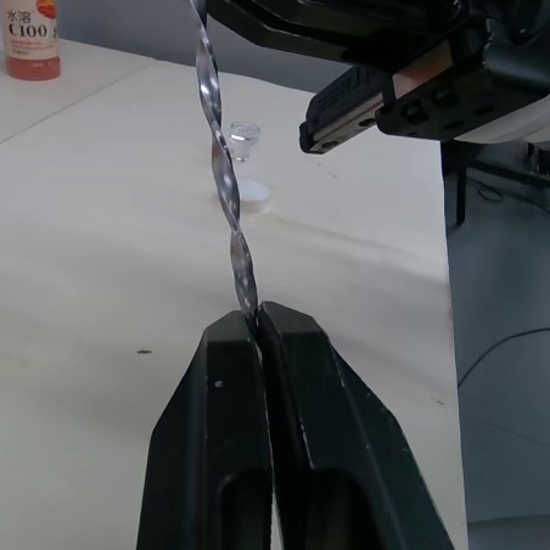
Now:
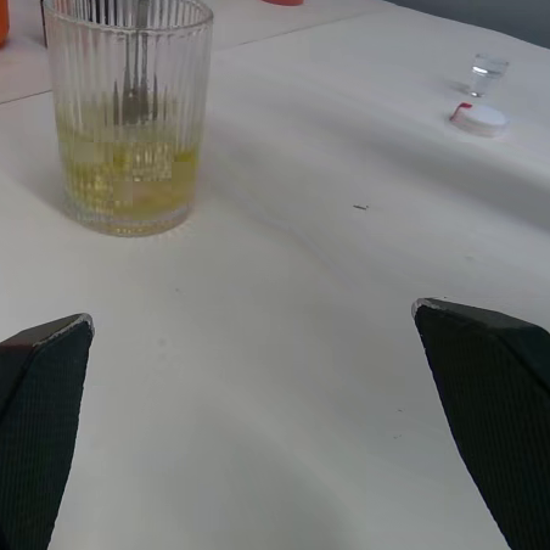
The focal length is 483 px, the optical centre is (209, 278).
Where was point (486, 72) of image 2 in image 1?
[243, 139]
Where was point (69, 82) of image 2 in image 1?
out of view
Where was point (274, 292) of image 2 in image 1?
[62, 517]
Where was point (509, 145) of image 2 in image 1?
[275, 218]
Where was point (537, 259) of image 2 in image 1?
hidden
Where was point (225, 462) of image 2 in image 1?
out of view
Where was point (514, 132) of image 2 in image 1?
[277, 199]
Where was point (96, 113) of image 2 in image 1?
out of view
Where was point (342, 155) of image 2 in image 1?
[118, 281]
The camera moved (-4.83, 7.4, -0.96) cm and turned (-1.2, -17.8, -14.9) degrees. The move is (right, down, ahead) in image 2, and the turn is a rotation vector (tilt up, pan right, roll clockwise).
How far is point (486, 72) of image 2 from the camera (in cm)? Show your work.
Match in image 1: (243, 139)
Lens distortion: too large to triangulate
Estimated depth ≈ 41.4 cm
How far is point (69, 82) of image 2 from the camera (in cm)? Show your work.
Match in image 1: out of view, so can't triangulate
Estimated depth ≈ 19.1 cm
